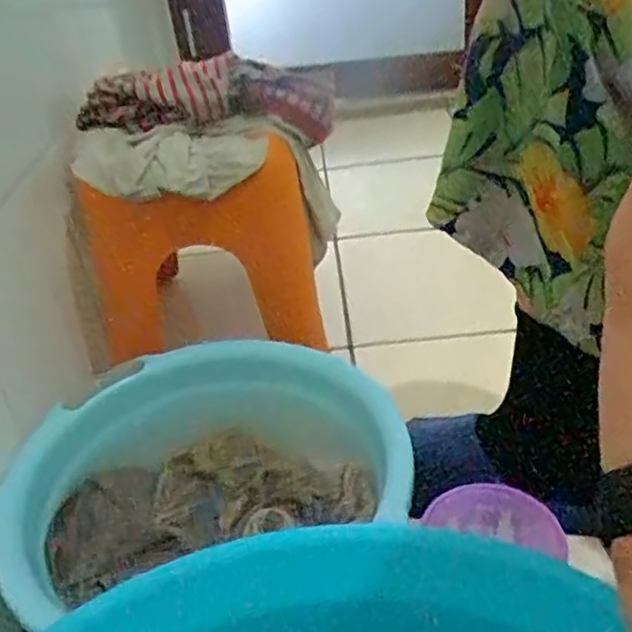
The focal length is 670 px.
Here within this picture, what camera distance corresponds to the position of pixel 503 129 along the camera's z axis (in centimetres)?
47.4

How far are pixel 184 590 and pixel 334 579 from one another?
0.092 m

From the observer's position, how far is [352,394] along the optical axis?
641 millimetres

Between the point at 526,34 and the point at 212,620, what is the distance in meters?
0.419

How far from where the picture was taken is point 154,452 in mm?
646

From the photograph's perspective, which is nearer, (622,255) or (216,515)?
(622,255)

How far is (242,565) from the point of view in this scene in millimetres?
414

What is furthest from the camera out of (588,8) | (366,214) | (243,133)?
(366,214)

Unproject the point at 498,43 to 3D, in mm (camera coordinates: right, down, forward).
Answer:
(121, -181, 449)

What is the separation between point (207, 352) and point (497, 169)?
336 mm

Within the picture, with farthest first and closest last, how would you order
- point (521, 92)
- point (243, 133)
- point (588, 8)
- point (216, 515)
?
point (243, 133) → point (216, 515) → point (521, 92) → point (588, 8)

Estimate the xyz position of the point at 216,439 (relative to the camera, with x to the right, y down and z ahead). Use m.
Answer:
(-0.096, 0.119, 0.652)

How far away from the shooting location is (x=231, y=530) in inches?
21.94

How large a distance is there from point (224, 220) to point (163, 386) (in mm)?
176

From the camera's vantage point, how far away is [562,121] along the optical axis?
0.436m

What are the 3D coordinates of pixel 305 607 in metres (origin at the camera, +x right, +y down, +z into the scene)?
(-0.006, 0.182, 0.421)

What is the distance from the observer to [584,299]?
49.8cm

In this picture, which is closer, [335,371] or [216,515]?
[216,515]

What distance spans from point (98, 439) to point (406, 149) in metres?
1.011

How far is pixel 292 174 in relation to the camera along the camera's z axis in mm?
693

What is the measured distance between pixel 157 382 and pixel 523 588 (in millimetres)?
395

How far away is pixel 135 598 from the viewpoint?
1.313 ft

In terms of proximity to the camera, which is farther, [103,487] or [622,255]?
[103,487]
